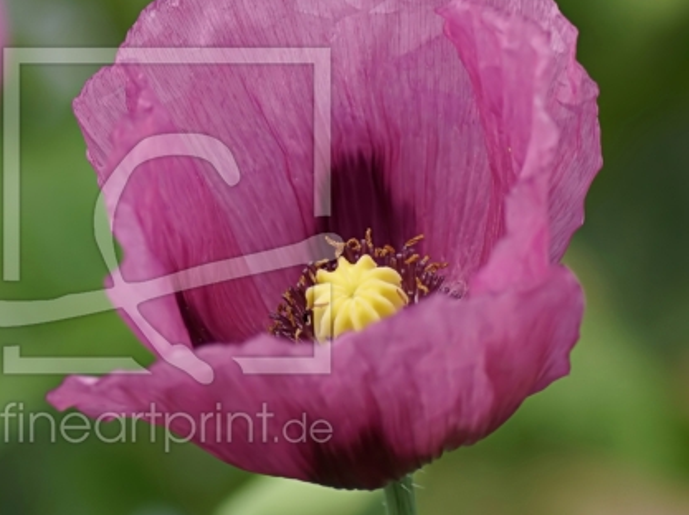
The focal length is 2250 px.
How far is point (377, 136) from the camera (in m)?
0.387
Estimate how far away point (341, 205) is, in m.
0.402
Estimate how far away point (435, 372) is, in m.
0.329
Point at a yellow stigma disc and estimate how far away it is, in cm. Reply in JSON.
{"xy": [354, 297], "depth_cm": 37.9}
